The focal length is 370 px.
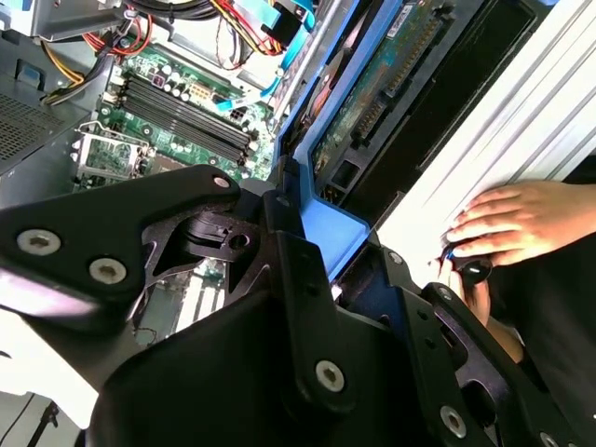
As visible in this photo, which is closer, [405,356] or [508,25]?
[405,356]

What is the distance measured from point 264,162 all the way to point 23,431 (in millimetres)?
1469

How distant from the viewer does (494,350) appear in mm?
104

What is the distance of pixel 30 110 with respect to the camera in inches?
13.22

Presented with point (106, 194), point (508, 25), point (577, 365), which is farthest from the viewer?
point (577, 365)

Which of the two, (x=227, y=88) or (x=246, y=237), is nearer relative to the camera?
(x=246, y=237)

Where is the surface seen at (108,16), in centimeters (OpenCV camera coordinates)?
(-15.1, -16.4, 29.1)

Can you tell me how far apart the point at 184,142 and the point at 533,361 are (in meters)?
0.678

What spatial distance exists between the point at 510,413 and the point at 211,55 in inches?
14.43

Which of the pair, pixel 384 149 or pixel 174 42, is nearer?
pixel 384 149

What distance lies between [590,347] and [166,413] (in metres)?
0.663

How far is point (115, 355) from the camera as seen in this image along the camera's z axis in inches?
2.60

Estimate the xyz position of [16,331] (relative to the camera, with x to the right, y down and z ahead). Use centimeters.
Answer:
(-4.9, 1.9, 6.3)

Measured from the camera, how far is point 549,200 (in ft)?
1.419

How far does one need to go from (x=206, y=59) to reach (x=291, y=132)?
201mm

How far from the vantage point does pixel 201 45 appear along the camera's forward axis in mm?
353

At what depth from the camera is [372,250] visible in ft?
0.431

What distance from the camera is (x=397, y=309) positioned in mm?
98

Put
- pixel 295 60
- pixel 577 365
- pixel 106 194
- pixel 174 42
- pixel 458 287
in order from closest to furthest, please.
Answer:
pixel 106 194
pixel 295 60
pixel 174 42
pixel 458 287
pixel 577 365

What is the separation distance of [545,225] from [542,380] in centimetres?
35.9

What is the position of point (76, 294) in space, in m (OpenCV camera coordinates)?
(-0.037, 0.012, 0.061)

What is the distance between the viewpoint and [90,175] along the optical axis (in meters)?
0.405

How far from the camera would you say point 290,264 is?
86mm
